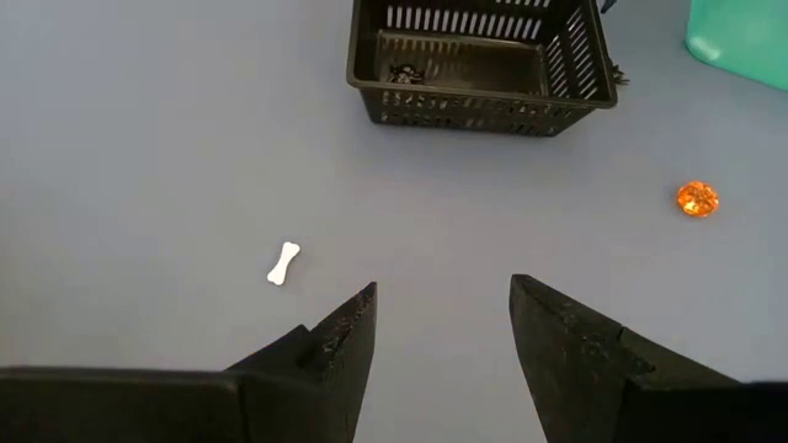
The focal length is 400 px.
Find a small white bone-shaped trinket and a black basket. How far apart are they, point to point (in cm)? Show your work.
Small white bone-shaped trinket: at (291, 247), depth ≈ 23.0 cm
Black basket: at (483, 65), depth ≈ 29.7 cm
Difference across the image ≈ 18.3 cm
Depth difference = 29.7 − 23.0 = 6.7 cm
Straight-line distance = √(difference across the image² + depth difference²) = √(18.3² + 6.7²) = 19.5 cm
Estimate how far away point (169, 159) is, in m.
0.249
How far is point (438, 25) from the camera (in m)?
0.295
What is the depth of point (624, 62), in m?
0.314
